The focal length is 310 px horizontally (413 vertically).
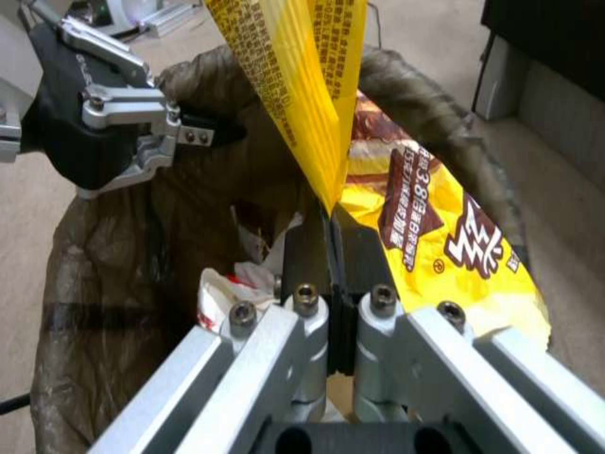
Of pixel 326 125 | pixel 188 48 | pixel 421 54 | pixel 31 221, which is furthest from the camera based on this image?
pixel 188 48

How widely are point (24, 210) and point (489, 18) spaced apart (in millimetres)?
1265

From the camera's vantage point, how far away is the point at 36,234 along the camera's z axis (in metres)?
0.742

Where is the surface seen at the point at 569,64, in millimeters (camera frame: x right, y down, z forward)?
(541, -257, 633)

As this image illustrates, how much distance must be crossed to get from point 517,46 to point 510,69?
0.168ft

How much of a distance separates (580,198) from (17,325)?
1164 mm

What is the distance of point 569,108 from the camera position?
0.715 meters

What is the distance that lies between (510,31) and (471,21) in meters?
0.662

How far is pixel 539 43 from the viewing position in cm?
68.0

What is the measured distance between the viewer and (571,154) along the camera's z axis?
0.725 m

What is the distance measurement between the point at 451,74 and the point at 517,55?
27.5 cm

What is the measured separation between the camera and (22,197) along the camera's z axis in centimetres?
83.4

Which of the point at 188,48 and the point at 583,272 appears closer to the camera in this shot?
the point at 583,272

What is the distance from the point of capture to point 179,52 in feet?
4.352

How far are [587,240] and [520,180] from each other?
157mm

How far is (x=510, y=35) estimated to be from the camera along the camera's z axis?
2.465 ft

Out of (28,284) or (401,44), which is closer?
(28,284)

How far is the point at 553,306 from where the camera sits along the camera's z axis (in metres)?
0.521

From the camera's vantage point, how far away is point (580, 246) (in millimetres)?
585

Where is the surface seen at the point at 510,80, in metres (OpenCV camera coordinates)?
(0.537, -0.295, 0.805)

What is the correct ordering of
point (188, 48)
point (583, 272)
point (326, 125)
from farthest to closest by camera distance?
point (188, 48)
point (583, 272)
point (326, 125)

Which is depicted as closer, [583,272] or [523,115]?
[583,272]

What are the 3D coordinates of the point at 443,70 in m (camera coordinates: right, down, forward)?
(0.470, -0.409, 1.051)
